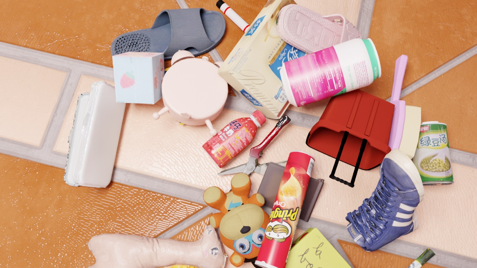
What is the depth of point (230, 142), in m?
0.667
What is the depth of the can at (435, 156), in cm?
68.0
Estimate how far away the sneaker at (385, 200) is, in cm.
60.0
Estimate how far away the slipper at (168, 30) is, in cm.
74.1
